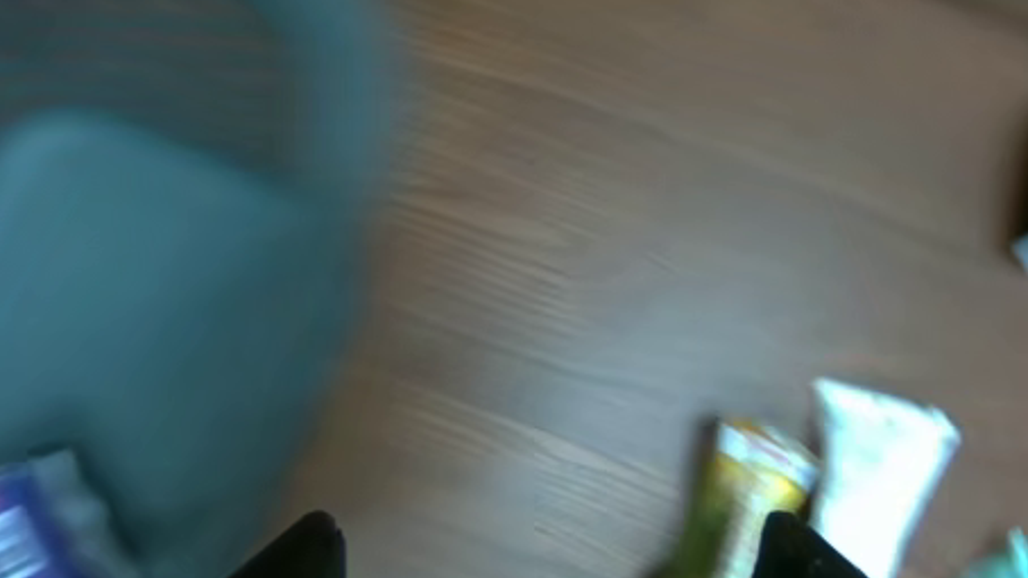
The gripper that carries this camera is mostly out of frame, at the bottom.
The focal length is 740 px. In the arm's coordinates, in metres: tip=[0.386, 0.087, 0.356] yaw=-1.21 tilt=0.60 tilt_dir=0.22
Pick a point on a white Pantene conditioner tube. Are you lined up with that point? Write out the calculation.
White Pantene conditioner tube: pixel (888, 438)
Where the gripper would land if lowered vertically: (478, 428)
Gap right in the picture ≈ 0.246 m
Gap up in the picture ≈ -0.004 m
Picture right, in the arm's axes = (cos(yaw), sin(yaw)) = (cos(-1.21), sin(-1.21)) = (0.353, -0.936)
Picture up, in the arm's axes = (-sin(yaw), cos(yaw)) = (0.936, 0.353)
Move = gap right × picture right + gap up × picture up = 0.246 × (0.353, -0.936) + (-0.004) × (0.936, 0.353) = (0.083, -0.232) m
Goal = tip + move = (0.386, 0.087) + (0.083, -0.232) = (0.469, -0.145) m
Length of the move = √(0.083² + (-0.232)²) = 0.246 m
Lined up (within 0.02 m)? 0.246 ≥ 0.02, so no
